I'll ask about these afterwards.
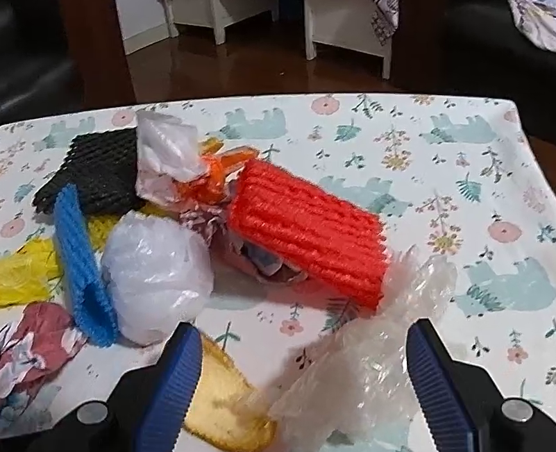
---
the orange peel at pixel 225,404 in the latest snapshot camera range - 7.0 inches
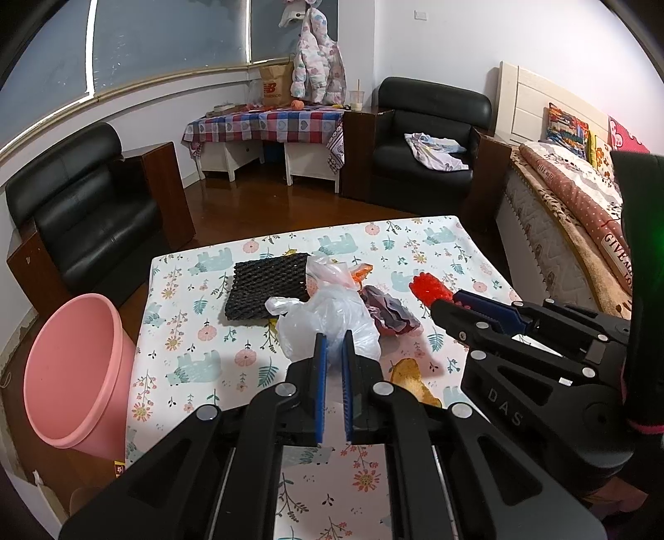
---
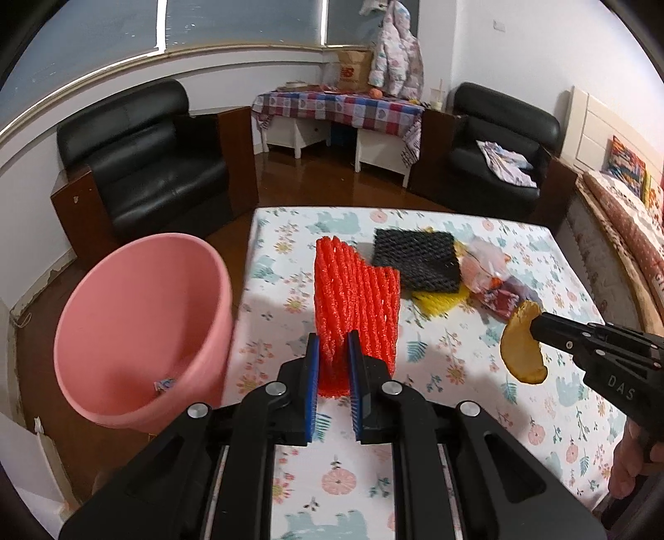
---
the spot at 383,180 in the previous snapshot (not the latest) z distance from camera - 52.6 inches
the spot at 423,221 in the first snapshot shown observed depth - 10.3 inches
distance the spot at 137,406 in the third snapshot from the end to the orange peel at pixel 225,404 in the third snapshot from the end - 4.2 inches
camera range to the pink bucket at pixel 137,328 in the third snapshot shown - 11.0 inches
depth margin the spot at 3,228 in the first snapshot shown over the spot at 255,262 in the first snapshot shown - 2.3 inches
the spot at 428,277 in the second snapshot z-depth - 7.2 inches
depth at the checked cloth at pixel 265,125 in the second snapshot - 54.9 inches
